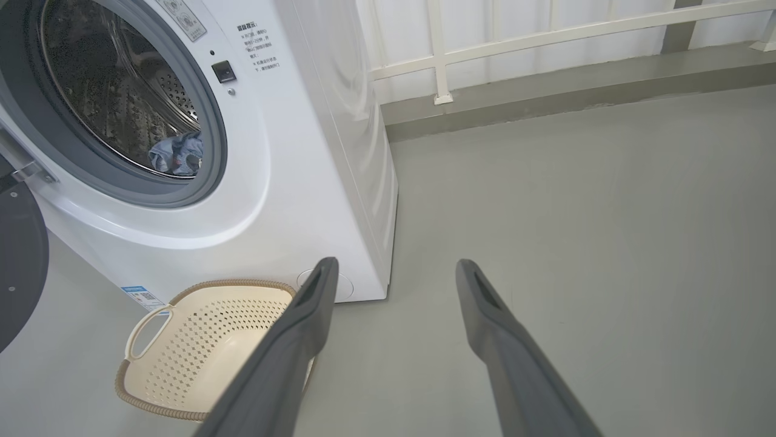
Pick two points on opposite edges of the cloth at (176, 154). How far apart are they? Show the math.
Physical size ≈ 7.0 cm
Endpoints: (172, 137), (181, 175)
Size in pixels = √((181 − 172)² + (175 − 137)²) = 39 px
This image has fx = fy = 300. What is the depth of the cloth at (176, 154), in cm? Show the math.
Distance from the camera = focal length × physical size / size in pixels = 300 × 7.0 / 39 = 53.8 cm
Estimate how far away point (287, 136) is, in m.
0.367
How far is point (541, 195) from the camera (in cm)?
71.3
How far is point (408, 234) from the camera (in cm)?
71.5
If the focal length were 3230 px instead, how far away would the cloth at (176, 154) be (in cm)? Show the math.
Distance from the camera = focal length × physical size / size in pixels = 3230 × 7.0 / 39 = 579.7 cm
